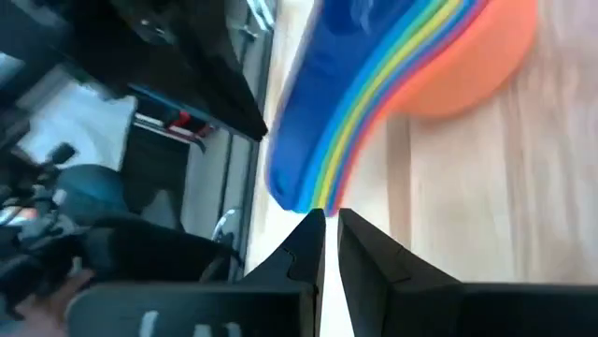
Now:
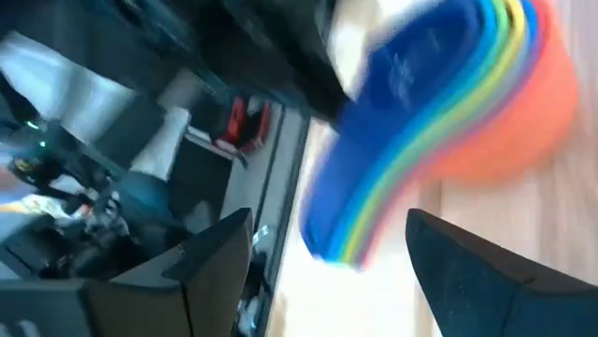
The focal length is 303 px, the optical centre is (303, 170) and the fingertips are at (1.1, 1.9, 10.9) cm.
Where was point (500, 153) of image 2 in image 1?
[465, 83]
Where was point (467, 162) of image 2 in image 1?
[435, 94]
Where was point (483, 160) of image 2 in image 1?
[449, 91]
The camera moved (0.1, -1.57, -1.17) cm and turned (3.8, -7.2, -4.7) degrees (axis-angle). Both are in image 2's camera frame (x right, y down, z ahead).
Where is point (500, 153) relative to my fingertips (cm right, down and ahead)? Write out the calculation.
Same point in image 1: (465, 83)
Lens distortion: small
Without the rotation = (465, 83) rotated by (-3.8, 7.2, 4.7) degrees = (521, 114)
Disparity in y = 114 - 153 = -39 px
Pixels from centre = 114 - 170 = -56 px
Depth = (focal length × move down - pixels from centre × move ahead) / disparity = (303 × (-1.57) - (-56) × (-1.17)) / (-39) = (-475.71 - 65.52) / (-39) = -541.23 / (-39) = 13.9 cm
Right of the camera ≈ 9.2 cm
Down from the camera ≈ -0.8 cm
From the fingertips = (right, down, depth) - fingertips = (9.2, -0.8, 13.9) - (1.1, 1.9, 10.9) = (8.1, -2.7, 3.0) cm
Between the fingers? no
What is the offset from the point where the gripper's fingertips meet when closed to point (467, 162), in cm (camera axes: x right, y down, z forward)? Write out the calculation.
Same point in image 1: (435, 94)
Lens distortion: small
Without the rotation = (435, 94) rotated by (-3.8, 7.2, 4.7) degrees = (486, 124)
Disparity in y = 124 - 162 = -38 px
Pixels from centre = 124 - 170 = -46 px
Depth = (focal length × move down - pixels from centre × move ahead) / disparity = (303 × (-1.57) - (-46) × (-1.17)) / (-38) = (-475.71 - 53.82) / (-38) = -529.53 / (-38) = 13.9 cm
Right of the camera = (x - centre x) × depth / focal length = (467 - 303) × 13.9 / 303 = 7.5 cm
Down from the camera = (y - centre y) × depth / focal length = (162 - 170) × 13.9 / 303 = -0.4 cm
From the fingertips = (right, down, depth) - fingertips = (7.5, -0.4, 13.9) - (1.1, 1.9, 10.9) = (6.4, -2.3, 3.0) cm
Between the fingers? no
